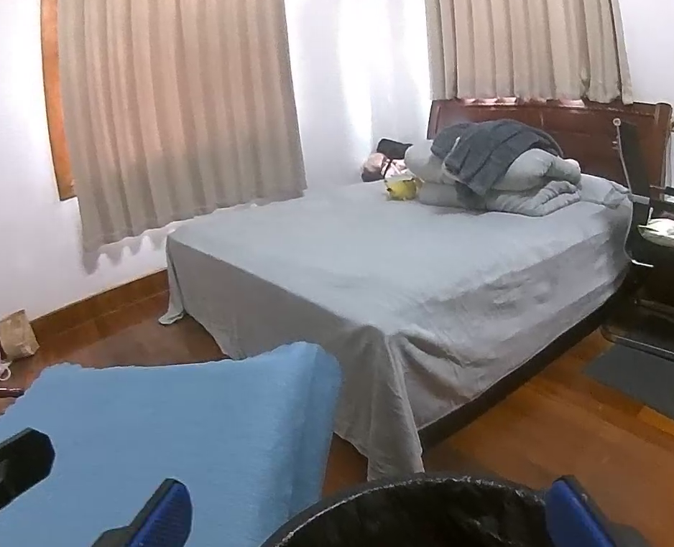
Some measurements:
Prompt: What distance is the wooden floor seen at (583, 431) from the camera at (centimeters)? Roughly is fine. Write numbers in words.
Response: One hundred twelve centimetres.

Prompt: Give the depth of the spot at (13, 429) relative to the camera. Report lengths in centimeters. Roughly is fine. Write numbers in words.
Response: Sixty centimetres.

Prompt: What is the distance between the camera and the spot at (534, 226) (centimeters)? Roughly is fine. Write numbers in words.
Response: One hundred fifty-six centimetres.

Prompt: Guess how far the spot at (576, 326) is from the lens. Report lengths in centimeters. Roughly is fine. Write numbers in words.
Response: One hundred fifty-nine centimetres.

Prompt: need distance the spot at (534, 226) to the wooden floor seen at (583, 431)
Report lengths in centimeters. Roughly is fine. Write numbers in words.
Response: Seventy-nine centimetres.

